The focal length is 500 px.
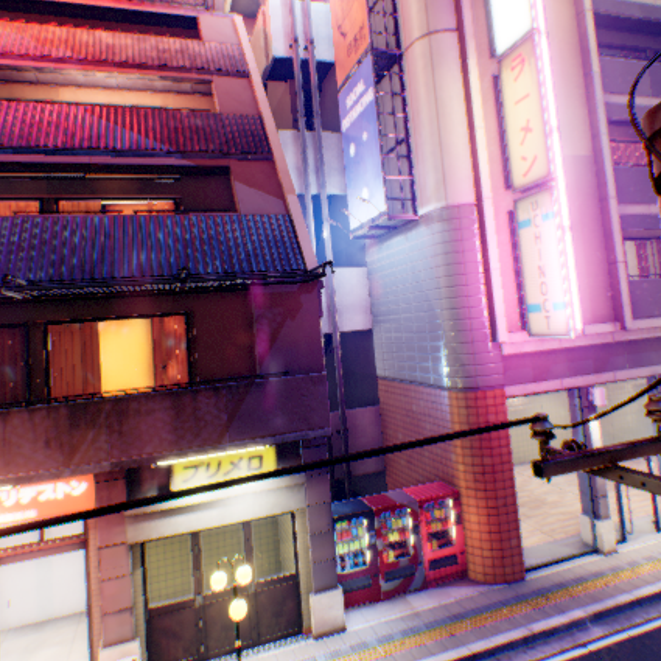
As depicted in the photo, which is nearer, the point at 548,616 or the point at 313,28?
the point at 548,616

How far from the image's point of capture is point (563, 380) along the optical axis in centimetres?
1294

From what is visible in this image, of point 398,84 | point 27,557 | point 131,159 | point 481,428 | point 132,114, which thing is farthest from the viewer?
point 398,84

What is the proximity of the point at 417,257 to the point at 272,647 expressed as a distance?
944 centimetres

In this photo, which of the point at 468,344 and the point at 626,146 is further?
the point at 626,146

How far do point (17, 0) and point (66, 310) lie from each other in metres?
10.8

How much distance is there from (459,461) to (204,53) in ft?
43.5

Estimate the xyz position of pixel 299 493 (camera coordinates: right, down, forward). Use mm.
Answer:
(-657, 3348, 10672)

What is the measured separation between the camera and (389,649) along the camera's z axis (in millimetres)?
10211

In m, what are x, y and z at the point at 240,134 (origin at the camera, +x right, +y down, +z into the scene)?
(-2.27, -4.95, 12.10)

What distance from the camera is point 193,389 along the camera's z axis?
360 inches

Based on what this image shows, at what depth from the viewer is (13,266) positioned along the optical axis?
8534 mm

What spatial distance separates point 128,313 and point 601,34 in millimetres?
16491

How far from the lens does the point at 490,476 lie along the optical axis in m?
12.2

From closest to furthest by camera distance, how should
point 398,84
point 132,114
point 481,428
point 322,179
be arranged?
point 481,428 → point 132,114 → point 398,84 → point 322,179

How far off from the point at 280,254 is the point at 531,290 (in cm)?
609

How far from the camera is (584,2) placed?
13092mm

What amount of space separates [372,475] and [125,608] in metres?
9.73

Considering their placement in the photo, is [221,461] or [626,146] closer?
[221,461]

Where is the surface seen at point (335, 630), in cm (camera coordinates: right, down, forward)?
(8, 615, 1086)

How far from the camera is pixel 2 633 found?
11866mm

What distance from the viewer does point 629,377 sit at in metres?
13.6

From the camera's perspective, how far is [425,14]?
39.9 feet
